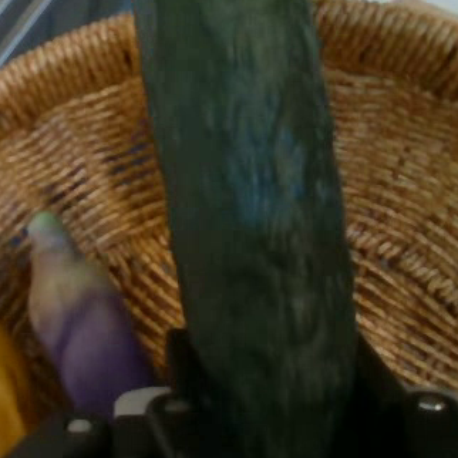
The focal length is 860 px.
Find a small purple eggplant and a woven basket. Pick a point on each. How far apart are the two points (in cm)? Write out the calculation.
Small purple eggplant: pixel (77, 312), depth ≈ 26.8 cm
Woven basket: pixel (447, 110), depth ≈ 24.0 cm
Gap across the image ≈ 11.9 cm
Depth gap = 26.8 - 24.0 = 2.8 cm
Total distance = √(gap across the image² + depth gap²) = √(11.9² + 2.8²) = 12.2 cm
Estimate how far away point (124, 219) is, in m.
0.294
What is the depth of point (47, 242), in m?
0.278
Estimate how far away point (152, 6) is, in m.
0.140
